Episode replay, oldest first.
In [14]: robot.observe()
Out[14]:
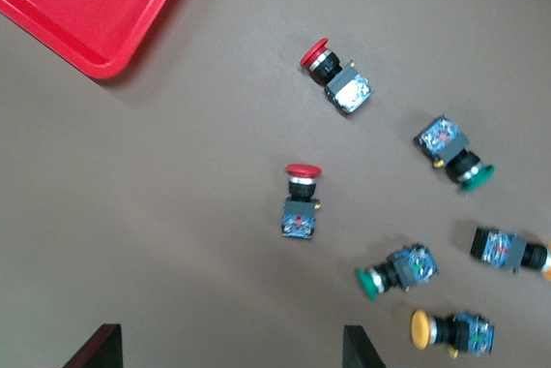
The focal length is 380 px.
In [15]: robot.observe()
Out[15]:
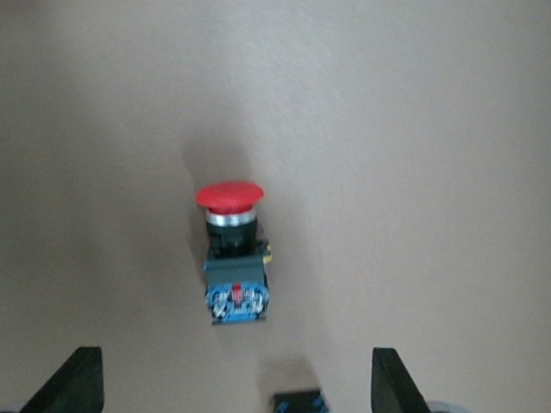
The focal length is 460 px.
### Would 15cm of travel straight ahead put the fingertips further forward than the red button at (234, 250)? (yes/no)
Yes.

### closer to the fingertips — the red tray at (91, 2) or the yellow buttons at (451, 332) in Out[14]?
The yellow buttons.

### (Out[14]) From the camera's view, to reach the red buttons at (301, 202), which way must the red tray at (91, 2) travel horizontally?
Right.

